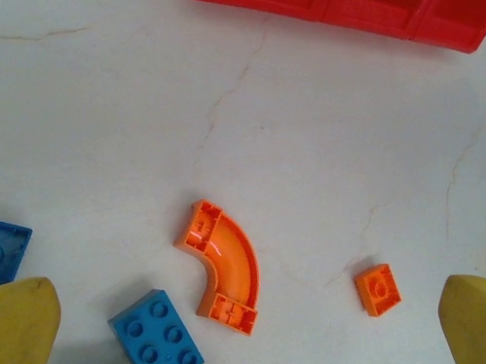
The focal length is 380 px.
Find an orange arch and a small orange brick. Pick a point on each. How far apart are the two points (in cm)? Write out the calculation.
Orange arch: pixel (212, 237), depth ≈ 24.7 cm
Small orange brick: pixel (379, 291), depth ≈ 30.8 cm
Offset in the image plane ≈ 14.2 cm
Depth offset = 30.8 - 24.7 = 6.1 cm
Total distance = √(offset in the image plane² + depth offset²) = √(14.2² + 6.1²) = 15.5 cm
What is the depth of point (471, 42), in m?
0.438
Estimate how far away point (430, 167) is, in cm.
39.6
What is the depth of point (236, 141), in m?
0.289
